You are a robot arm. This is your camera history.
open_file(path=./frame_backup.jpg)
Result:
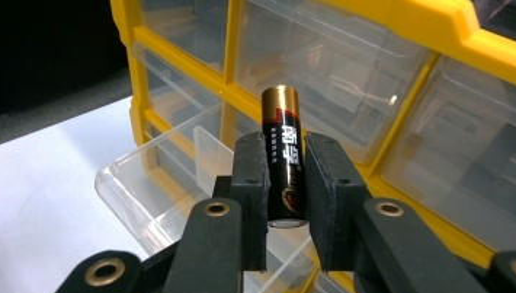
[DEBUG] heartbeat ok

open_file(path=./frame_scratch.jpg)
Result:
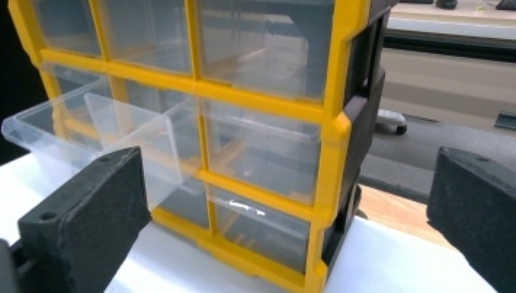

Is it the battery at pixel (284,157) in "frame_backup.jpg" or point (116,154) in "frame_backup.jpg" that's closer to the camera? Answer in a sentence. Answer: Of the battery at pixel (284,157) in "frame_backup.jpg" and point (116,154) in "frame_backup.jpg", nearest the camera position is the battery at pixel (284,157) in "frame_backup.jpg".
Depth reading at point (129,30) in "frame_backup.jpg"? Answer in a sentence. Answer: The range from the camera to point (129,30) in "frame_backup.jpg" is 288 millimetres.
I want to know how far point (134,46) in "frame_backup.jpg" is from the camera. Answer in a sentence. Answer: Judging by eye, point (134,46) in "frame_backup.jpg" is 297 millimetres from the camera.
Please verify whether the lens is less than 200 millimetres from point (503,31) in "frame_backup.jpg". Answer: Yes
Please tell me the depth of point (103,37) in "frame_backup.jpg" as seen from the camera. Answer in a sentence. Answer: From where the picture was taken, point (103,37) in "frame_backup.jpg" is about 1339 millimetres away.
